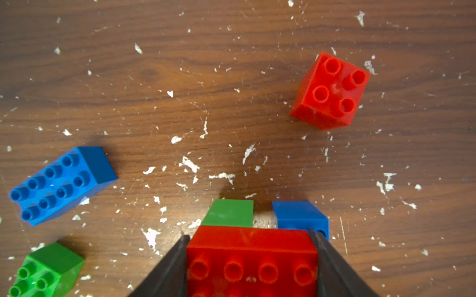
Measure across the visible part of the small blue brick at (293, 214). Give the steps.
Physical span ≈ 3.6 cm
Edge pixels: (273, 210), (328, 222)
Apparent span = √((328 − 273)² + (222 − 210)²) = 56 px
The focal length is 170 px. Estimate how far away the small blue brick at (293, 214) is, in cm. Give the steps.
Depth = focal length × physical span ÷ apparent span = 170 × 3.6 ÷ 56 = 10.9 cm
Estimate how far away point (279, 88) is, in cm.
13.7
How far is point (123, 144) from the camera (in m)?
0.144
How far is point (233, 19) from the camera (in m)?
0.137
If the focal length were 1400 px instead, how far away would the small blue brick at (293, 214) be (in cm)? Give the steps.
Depth = focal length × physical span ÷ apparent span = 1400 × 3.6 ÷ 56 = 90.0 cm
